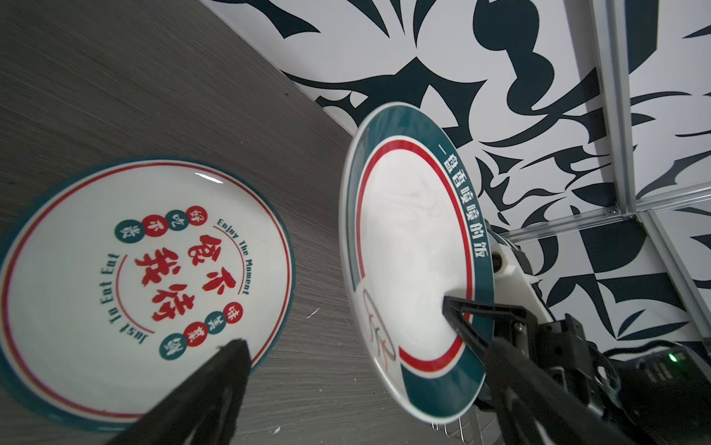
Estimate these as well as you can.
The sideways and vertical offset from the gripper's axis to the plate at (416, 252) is 4 cm to the right and 3 cm down.
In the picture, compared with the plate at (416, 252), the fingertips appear lower.
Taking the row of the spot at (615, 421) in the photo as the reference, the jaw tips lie above it.
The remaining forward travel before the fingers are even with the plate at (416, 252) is 10 cm.
